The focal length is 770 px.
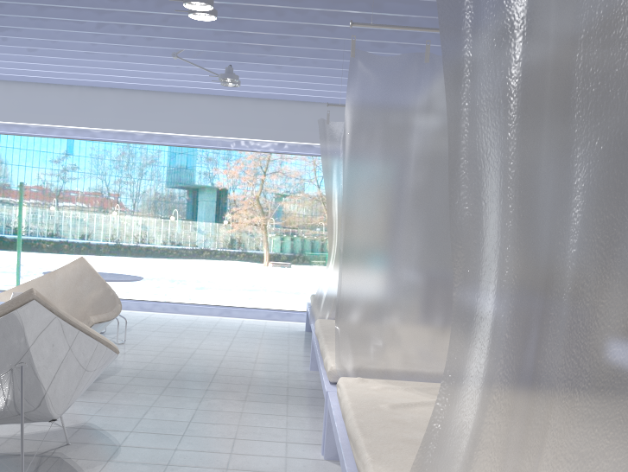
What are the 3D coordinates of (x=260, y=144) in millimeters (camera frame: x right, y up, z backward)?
(-603, 1022, -8622)

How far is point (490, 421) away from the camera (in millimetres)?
1255

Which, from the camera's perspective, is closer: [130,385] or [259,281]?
[130,385]

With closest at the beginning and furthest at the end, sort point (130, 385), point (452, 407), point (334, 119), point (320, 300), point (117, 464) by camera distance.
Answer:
point (452, 407) → point (117, 464) → point (130, 385) → point (320, 300) → point (334, 119)

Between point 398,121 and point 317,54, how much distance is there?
3.05 meters

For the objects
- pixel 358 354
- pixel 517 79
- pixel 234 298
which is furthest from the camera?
pixel 234 298

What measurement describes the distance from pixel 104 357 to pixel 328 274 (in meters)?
2.93

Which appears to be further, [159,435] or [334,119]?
[334,119]

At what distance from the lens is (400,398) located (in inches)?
117

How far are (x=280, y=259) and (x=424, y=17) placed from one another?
540 cm

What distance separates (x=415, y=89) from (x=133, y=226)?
24.0ft

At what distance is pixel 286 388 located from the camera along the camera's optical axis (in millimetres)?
4938

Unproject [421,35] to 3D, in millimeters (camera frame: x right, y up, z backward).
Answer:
(790, 1465, -5688)

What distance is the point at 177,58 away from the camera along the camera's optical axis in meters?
6.70

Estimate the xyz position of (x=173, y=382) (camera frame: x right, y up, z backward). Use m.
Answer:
(-0.90, -0.94, -4.86)

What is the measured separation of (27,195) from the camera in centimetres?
1016

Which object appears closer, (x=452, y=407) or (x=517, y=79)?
(x=517, y=79)

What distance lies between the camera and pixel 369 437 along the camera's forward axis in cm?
236

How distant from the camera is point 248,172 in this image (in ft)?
33.6

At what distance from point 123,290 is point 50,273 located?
540 centimetres

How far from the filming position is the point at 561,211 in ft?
4.31

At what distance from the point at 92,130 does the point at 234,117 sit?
1610 mm

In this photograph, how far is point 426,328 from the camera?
11.5 feet
